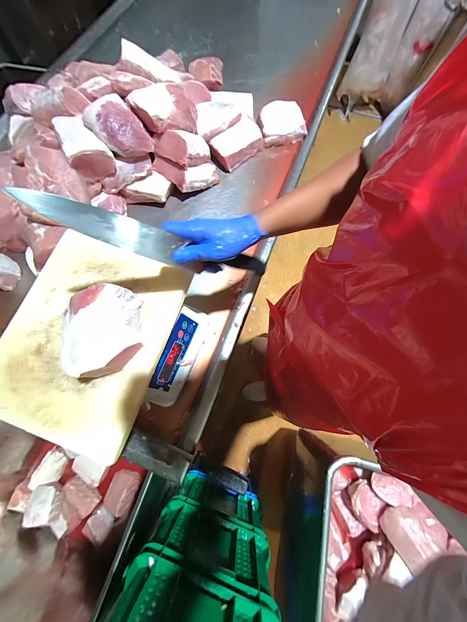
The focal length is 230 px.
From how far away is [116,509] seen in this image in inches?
39.20

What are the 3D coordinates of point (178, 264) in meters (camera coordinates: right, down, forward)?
(-0.088, -0.074, 0.363)

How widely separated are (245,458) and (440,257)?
1383 millimetres

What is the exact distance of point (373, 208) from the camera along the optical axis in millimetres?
200

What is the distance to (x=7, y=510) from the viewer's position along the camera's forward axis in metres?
1.005

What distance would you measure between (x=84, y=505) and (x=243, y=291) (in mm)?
1214

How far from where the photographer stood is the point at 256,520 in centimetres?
89.3

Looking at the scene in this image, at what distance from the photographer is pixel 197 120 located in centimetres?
71.8

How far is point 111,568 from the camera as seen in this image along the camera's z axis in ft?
1.801

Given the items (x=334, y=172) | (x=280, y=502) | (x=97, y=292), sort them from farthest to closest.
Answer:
(x=280, y=502), (x=97, y=292), (x=334, y=172)

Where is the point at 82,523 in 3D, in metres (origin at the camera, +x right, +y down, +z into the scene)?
(-0.658, 0.926, 1.003)

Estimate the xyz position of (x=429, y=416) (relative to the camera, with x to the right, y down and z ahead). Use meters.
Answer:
(0.112, 0.060, 0.130)

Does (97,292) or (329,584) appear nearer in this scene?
(97,292)

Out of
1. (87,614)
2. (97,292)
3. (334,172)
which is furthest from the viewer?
(87,614)

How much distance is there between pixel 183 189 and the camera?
698mm

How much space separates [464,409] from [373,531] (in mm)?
816

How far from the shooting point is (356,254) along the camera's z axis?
0.216 meters

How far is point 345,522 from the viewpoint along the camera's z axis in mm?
689

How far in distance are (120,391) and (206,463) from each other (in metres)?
1.033

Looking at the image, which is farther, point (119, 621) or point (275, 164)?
point (275, 164)

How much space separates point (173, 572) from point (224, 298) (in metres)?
0.640

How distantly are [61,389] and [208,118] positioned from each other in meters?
0.851
